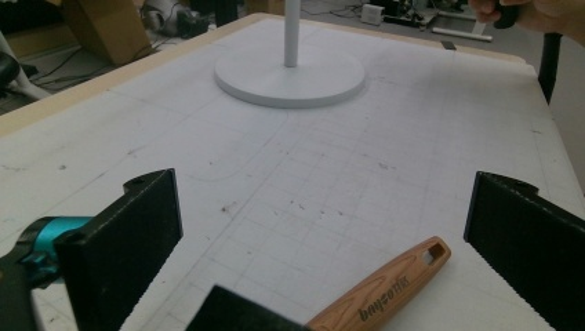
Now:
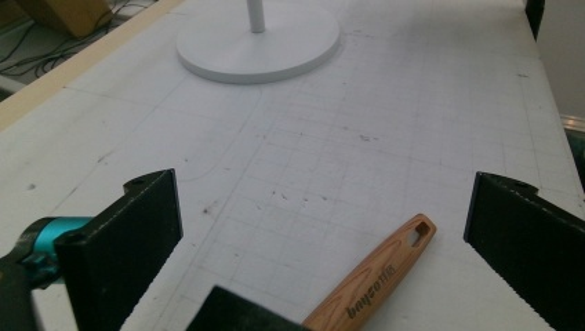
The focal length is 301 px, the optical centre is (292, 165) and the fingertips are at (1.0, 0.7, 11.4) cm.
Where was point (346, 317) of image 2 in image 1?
[358, 319]
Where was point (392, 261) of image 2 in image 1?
[407, 273]
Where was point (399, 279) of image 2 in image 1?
[413, 293]
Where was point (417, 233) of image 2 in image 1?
[431, 256]
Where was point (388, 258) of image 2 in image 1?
[402, 270]
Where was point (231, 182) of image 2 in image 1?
[251, 187]
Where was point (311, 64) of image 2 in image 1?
[336, 97]
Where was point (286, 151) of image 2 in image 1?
[307, 167]
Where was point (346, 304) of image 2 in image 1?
[358, 305]
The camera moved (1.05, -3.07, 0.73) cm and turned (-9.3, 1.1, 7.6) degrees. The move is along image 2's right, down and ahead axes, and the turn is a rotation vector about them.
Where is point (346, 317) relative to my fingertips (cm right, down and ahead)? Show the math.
Match in image 1: (358, 319)
Lens distortion: small
With the camera's turn undone = (358, 319) rotated by (9.3, -1.1, -7.6) degrees = (363, 252)
Disparity in y = 252 - 317 = -65 px
Pixels from centre = 252 - 165 = 87 px
Depth = (focal length * move down - pixels from centre * move ahead) / disparity = (301 * (-3.07) - 87 * 0.73) / (-65) = (-924.07 - 63.51) / (-65) = -987.58 / (-65) = 15.2 cm
Right of the camera = (x - centre x) * depth / focal length = (346 - 292) * 15.2 / 301 = 2.7 cm
Down from the camera = (y - centre y) * depth / focal length = (317 - 165) * 15.2 / 301 = 7.7 cm
From the fingertips = (right, down, depth) - fingertips = (2.7, 7.7, 15.2) - (1.0, 0.7, 11.4) = (1.7, 7.0, 3.8) cm
Between the fingers? no
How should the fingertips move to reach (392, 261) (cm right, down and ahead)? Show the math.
Match in image 1: (407, 273)
Lens distortion: small
With the camera's turn undone = (407, 273) rotated by (9.3, -1.1, -7.6) degrees = (406, 205)
Disparity in y = 205 - 261 = -56 px
Pixels from centre = 205 - 165 = 40 px
Depth = (focal length * move down - pixels from centre * move ahead) / disparity = (301 * (-3.07) - 40 * 0.73) / (-56) = (-924.07 - 29.2) / (-56) = -953.27 / (-56) = 17.0 cm
Right of the camera = (x - centre x) * depth / focal length = (392 - 292) * 17.0 / 301 = 5.6 cm
Down from the camera = (y - centre y) * depth / focal length = (261 - 165) * 17.0 / 301 = 5.4 cm
From the fingertips = (right, down, depth) - fingertips = (5.6, 5.4, 17.0) - (1.0, 0.7, 11.4) = (4.6, 4.7, 5.6) cm
Between the fingers? no
